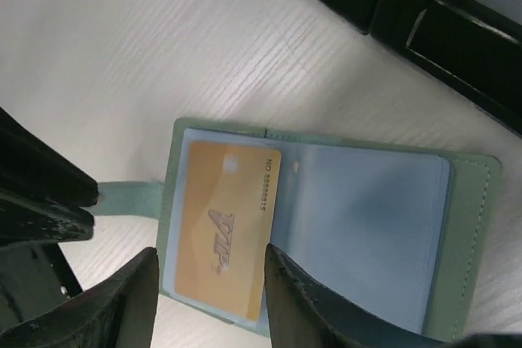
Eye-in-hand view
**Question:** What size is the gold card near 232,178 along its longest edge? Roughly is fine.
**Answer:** Approximately 9cm

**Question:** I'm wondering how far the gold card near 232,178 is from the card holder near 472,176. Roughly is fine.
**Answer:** Approximately 11cm

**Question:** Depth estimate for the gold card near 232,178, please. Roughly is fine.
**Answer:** Approximately 20cm

